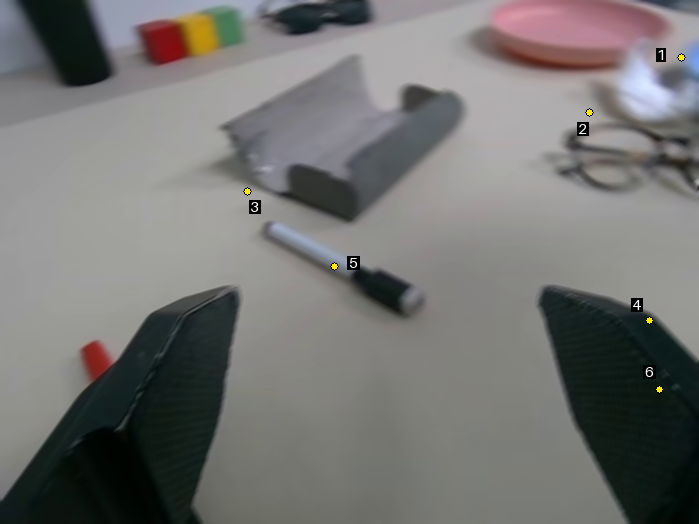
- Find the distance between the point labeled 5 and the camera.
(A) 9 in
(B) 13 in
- A
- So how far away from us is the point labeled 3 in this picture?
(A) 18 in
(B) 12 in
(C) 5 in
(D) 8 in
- B
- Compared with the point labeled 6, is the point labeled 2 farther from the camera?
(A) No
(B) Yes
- B
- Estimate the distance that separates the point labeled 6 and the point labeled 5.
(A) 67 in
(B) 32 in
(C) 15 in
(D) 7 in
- D
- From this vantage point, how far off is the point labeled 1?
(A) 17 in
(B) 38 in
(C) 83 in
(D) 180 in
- A
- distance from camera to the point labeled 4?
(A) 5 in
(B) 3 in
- B
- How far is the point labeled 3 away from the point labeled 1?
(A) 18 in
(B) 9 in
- A
